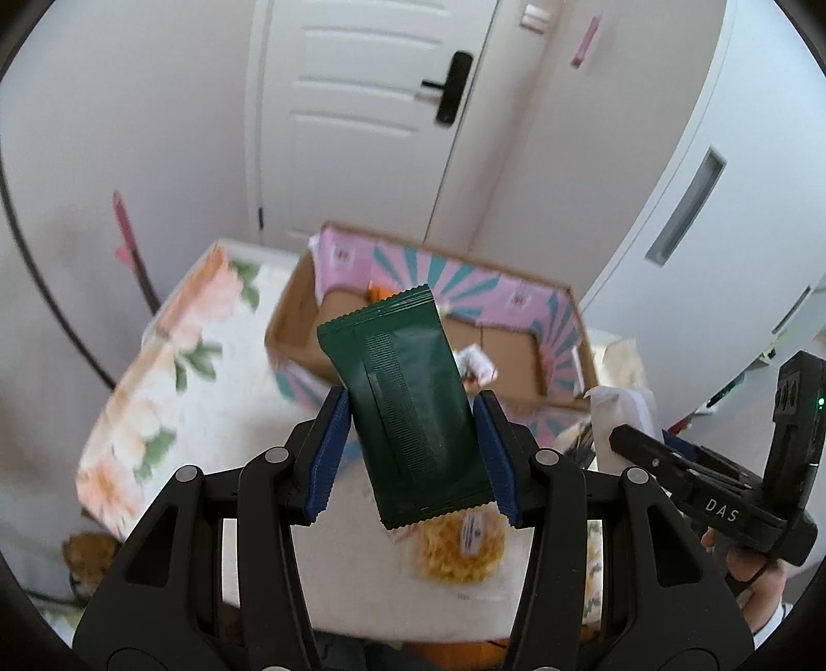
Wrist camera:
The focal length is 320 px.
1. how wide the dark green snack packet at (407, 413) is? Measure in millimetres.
44
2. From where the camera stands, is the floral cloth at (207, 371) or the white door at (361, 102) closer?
floral cloth
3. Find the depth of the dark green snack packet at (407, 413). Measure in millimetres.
113
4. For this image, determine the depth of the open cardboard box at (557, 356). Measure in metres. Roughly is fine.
0.36
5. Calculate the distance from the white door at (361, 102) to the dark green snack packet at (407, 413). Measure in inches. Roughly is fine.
44
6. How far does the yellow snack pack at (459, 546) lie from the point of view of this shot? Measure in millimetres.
217
